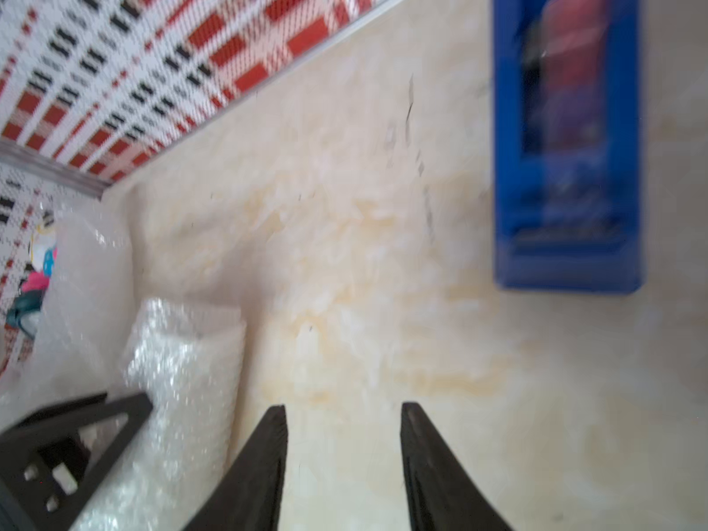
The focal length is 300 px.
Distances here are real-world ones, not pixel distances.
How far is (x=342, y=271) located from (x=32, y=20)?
52.8 centimetres

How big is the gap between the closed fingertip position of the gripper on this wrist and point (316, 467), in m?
0.151

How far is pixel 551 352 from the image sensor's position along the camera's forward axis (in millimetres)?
166

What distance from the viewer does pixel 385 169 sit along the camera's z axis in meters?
0.257

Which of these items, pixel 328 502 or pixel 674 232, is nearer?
pixel 674 232

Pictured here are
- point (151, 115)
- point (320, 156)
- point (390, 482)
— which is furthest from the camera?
point (151, 115)

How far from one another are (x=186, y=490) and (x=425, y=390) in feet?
0.622

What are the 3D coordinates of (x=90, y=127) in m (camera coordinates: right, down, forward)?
(-0.508, -0.248, 0.542)

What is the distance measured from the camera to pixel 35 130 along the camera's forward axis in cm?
54.3

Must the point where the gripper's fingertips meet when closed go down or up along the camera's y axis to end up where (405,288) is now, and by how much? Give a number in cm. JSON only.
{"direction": "up", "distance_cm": 3.4}

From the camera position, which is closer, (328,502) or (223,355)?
(328,502)

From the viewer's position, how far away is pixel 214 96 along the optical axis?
48.3 cm

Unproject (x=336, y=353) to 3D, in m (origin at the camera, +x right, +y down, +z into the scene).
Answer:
(-0.014, 0.064, 0.233)

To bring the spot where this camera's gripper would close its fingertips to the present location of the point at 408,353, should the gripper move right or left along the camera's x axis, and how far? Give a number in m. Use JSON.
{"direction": "right", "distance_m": 0.041}

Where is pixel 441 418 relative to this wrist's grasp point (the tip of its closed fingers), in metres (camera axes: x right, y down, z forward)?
(0.057, 0.037, 0.088)

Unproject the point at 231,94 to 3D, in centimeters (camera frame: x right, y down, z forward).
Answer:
(-20.3, -26.5, 47.8)

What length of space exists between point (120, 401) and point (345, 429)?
0.160 metres

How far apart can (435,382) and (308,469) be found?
115 mm

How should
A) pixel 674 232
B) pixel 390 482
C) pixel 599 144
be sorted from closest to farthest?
pixel 599 144
pixel 674 232
pixel 390 482

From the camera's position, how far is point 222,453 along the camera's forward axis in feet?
0.793

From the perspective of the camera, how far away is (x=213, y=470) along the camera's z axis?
233 mm

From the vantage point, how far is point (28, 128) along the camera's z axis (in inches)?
21.11

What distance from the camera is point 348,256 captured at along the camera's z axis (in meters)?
0.252

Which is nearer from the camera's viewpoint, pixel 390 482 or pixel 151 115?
pixel 390 482

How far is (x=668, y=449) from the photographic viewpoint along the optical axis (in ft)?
0.448

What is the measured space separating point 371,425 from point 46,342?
1.369 ft

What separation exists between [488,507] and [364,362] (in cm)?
15.8
